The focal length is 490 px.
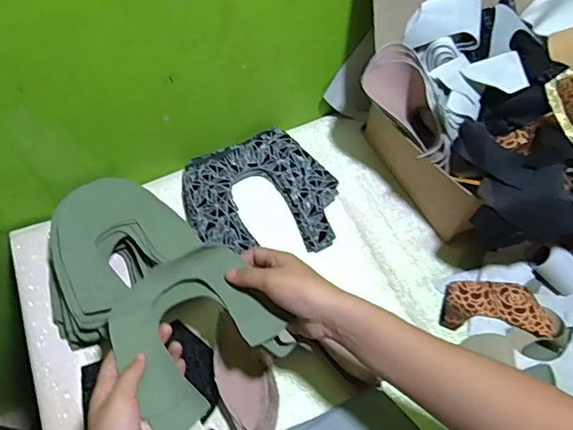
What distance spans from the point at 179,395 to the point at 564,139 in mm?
463

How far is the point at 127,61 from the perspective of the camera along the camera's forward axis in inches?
19.41

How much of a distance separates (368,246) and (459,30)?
28.5 cm

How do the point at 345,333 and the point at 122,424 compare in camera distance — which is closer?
the point at 122,424

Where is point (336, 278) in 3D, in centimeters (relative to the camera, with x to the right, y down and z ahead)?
(6.1, 7.8, 61.8)

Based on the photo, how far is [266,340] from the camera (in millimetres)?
455

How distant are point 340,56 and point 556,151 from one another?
0.272 meters

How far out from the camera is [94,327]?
1.724ft

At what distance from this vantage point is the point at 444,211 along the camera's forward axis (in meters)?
0.594

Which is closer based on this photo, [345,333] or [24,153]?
[345,333]

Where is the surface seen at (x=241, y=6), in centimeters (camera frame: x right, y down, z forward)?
(-4.8, -21.9, 50.5)

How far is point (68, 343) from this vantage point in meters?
0.563

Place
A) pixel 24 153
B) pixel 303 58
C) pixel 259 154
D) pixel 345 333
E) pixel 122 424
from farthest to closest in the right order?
pixel 259 154, pixel 303 58, pixel 24 153, pixel 345 333, pixel 122 424

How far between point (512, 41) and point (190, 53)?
0.384 meters

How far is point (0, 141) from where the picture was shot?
51.5 cm

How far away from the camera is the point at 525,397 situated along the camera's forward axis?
1.204 feet

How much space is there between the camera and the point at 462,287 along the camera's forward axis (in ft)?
1.953

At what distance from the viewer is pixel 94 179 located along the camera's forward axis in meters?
0.632

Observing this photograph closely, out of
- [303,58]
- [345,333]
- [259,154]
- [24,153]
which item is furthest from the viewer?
[259,154]

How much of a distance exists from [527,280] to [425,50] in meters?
0.301

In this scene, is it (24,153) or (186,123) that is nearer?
(24,153)

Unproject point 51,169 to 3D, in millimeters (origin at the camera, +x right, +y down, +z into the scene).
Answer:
(-289, -57, 588)

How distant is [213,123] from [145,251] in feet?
0.625
